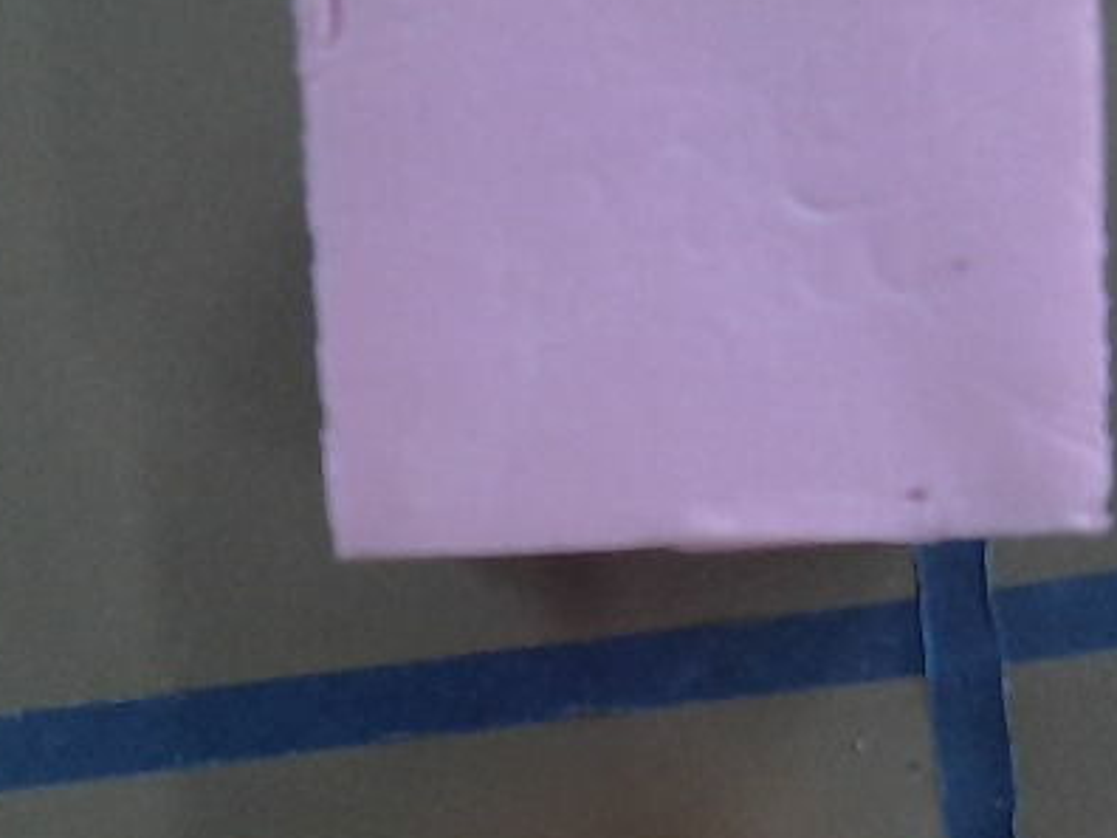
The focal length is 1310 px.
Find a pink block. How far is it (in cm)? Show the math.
Location: (712, 227)
Edge pixels: (316, 245), (1100, 225)
Span in pixels = √((1100 − 316)² + (245 − 225)²) = 784 px
True span ≈ 6.2 cm
Distance from the camera = focal length × true span ÷ span in pixels = 1310 × 6.2 ÷ 784 = 10.4 cm
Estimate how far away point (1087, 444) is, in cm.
10.5
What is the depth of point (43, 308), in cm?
16.2
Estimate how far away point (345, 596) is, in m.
0.17
